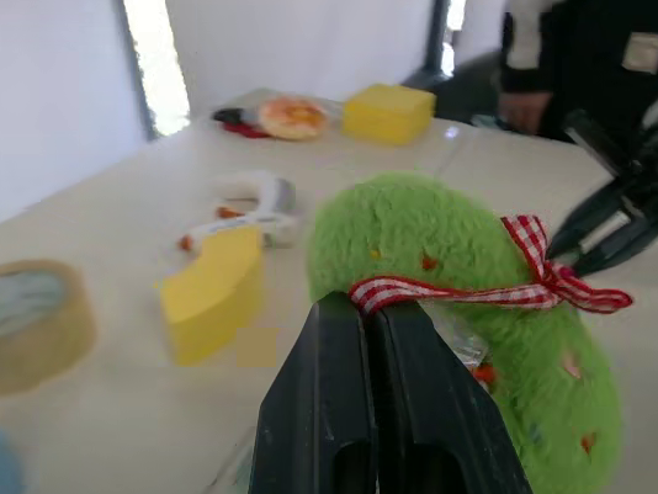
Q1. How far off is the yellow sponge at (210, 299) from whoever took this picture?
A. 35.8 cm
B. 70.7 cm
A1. A

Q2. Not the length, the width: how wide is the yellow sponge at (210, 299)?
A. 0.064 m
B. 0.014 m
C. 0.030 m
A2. A

